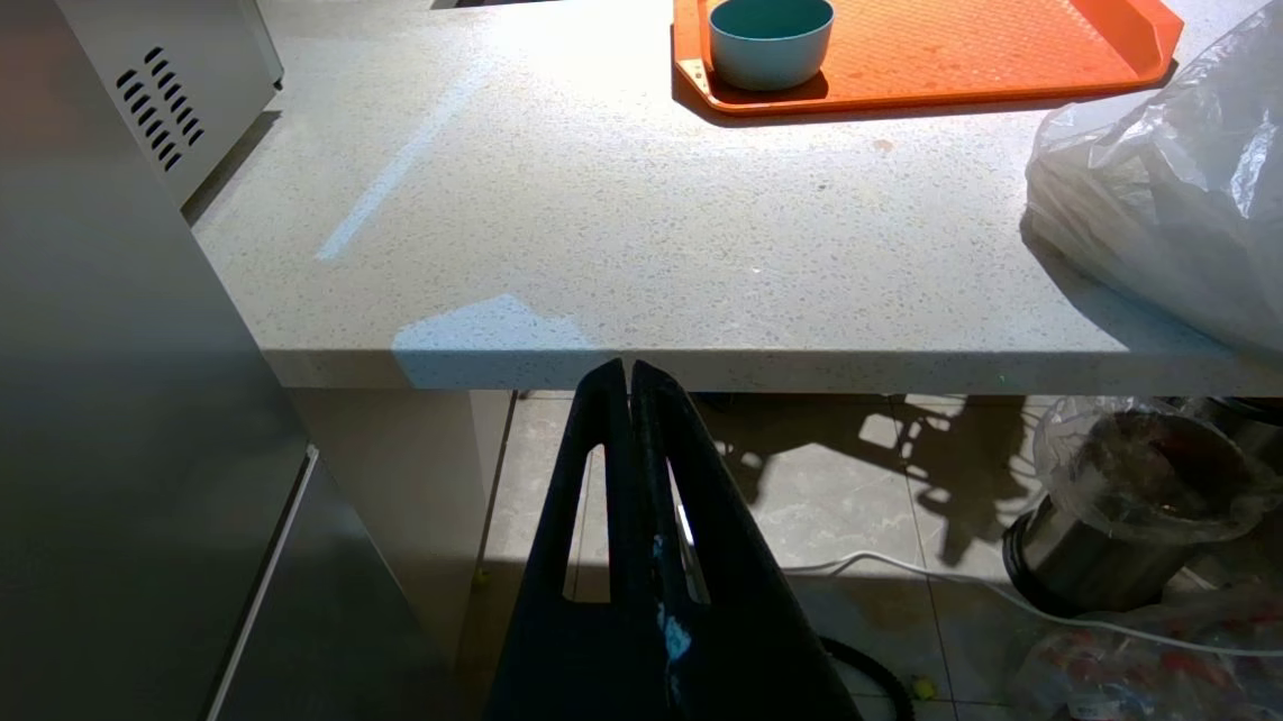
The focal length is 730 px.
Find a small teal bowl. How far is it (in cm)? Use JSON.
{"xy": [751, 63], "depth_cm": 63.0}
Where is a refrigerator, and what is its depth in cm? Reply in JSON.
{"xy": [132, 627], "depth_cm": 31.5}
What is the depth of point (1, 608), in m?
0.250
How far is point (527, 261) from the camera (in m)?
0.535
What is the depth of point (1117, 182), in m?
0.412
